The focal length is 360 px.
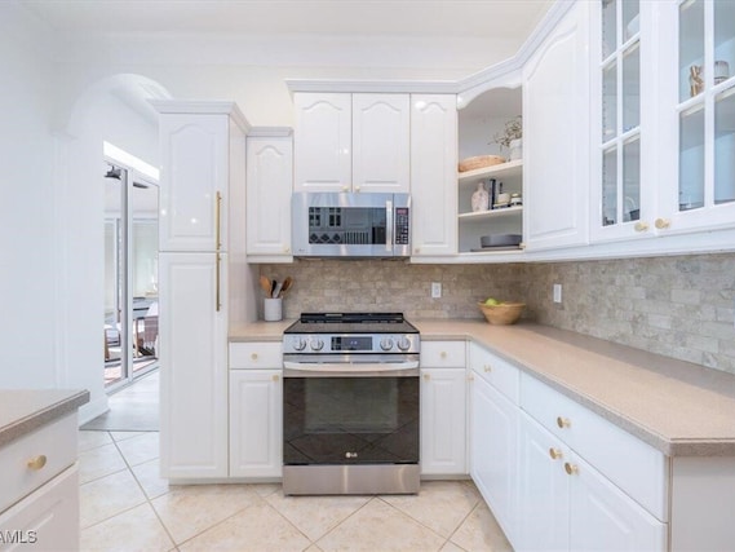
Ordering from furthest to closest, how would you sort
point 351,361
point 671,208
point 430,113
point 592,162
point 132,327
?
point 132,327 > point 430,113 > point 351,361 > point 592,162 > point 671,208

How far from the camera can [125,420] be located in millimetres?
2979

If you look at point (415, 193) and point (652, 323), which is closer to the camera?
point (652, 323)

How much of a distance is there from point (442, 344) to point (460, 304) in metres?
0.70

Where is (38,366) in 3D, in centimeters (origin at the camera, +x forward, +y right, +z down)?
(243, -230, 63)

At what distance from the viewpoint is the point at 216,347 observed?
201cm

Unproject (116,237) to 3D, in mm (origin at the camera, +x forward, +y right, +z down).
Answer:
(3920, -2809, -434)

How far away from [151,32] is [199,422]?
2.71m

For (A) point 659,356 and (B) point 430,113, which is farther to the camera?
(B) point 430,113

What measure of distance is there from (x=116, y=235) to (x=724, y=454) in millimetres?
4828

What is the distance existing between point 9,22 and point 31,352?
6.93 ft

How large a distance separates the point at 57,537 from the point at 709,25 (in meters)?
2.17

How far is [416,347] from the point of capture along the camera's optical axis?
2.02 m

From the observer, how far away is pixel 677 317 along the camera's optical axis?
1419mm

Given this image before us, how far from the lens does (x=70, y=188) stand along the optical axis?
2670 mm

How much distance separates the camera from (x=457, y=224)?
2394 millimetres

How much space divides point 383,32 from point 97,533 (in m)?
3.42

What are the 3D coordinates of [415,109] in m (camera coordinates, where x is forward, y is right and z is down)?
(2.32, 0.31, -1.09)

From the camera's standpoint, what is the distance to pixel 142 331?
4734 millimetres

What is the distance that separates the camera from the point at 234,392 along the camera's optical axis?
203 cm

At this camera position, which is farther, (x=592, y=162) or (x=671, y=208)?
(x=592, y=162)

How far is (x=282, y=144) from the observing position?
2.34m

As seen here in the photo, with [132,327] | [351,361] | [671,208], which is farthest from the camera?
[132,327]
